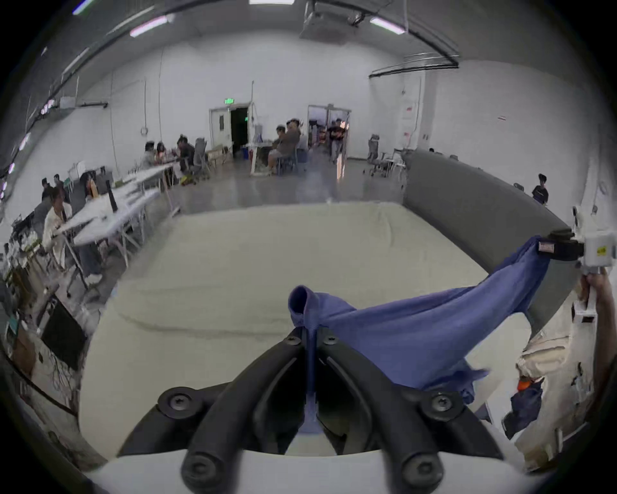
Looking at this photo, what's the depth of point column 449, row 226? In centimetres, please. Answer in JSON.

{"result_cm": 101}

What's the as-the-crow-flies distance from point column 396, row 118 to point column 176, row 183? In centimetres, please. Answer in JSON.

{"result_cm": 847}

For this image, determine the depth of point column 396, row 118. In centimetres, please. Answer in JSON.

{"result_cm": 604}

Of point column 265, row 196 and point column 298, row 187, which has the smaller depth? Answer in JSON.

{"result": "point column 265, row 196"}

Can you estimate how far point column 202, row 237 is from point column 298, row 187? In centimetres, please. Answer in JSON.

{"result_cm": 271}

I'd like to know which is nearer the camera: point column 176, row 183 or point column 202, row 237. Answer in JSON.

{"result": "point column 202, row 237"}

depth of point column 303, row 278
In centimetres, please. Answer in JSON.

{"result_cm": 71}

